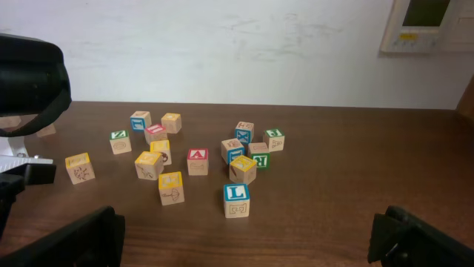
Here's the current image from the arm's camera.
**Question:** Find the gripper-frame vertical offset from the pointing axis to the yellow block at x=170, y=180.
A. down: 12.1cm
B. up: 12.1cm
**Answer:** A.

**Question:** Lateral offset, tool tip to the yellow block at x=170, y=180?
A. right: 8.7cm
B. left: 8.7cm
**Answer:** B.

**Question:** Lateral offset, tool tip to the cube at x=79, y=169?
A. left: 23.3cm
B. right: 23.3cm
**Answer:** A.

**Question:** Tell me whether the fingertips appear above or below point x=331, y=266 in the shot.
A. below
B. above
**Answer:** B.

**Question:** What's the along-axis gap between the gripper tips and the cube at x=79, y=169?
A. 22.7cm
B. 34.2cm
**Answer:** A.

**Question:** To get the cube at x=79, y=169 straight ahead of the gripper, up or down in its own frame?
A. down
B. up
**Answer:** A.

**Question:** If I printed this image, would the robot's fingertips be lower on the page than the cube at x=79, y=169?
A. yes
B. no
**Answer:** A.

